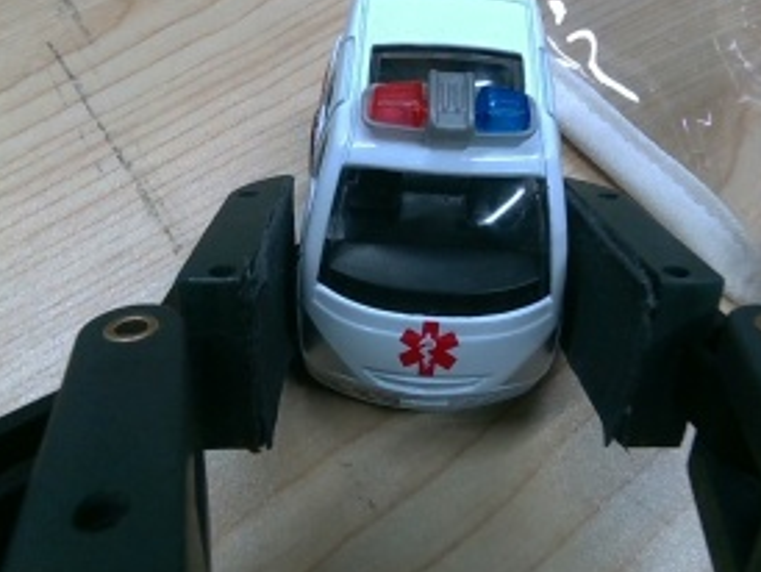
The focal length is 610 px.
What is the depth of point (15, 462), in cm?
6.7
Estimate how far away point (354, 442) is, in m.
0.098
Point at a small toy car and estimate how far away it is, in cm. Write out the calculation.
Pixel: (431, 231)
Edges: (312, 185), (562, 201)
Size in pixels = √((562 - 312)² + (201 - 185)²) = 251 px
Actual size ≈ 3.6 cm
Depth = focal length · actual size / size in pixels = 610 · 3.6 / 251 = 8.7 cm
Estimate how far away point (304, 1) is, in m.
0.142
